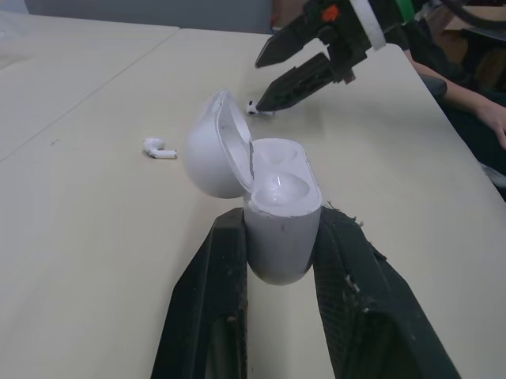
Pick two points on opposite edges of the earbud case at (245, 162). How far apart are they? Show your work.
True span: about 5.3 cm
Opposite edges: (206, 104), (311, 258)
Span in the image = sqrt((311 - 206)^2 + (258 - 104)^2) = 186 px
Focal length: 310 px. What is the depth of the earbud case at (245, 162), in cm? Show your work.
Depth = focal length * true span / span in the image = 310 * 5.3 / 186 = 8.8 cm
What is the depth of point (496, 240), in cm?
20.6
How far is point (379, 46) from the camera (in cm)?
21.7
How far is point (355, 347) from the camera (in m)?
0.063
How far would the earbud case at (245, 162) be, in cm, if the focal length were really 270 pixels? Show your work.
Depth = focal length * true span / span in the image = 270 * 5.3 / 186 = 7.7 cm
